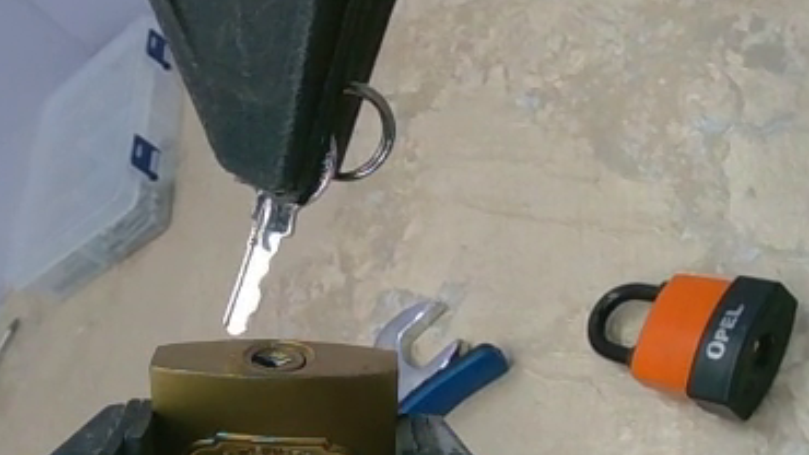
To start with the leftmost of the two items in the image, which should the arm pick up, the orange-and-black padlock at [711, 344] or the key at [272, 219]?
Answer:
The key.
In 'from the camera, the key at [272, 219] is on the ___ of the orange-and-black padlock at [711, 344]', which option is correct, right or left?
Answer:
Left.
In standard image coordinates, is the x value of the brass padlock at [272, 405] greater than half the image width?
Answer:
No.
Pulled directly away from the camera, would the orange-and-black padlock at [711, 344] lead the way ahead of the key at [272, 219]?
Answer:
Yes.
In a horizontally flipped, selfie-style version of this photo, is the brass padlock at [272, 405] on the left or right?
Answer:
Right.
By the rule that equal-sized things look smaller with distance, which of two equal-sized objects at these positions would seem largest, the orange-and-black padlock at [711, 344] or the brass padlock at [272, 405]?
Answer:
The brass padlock.
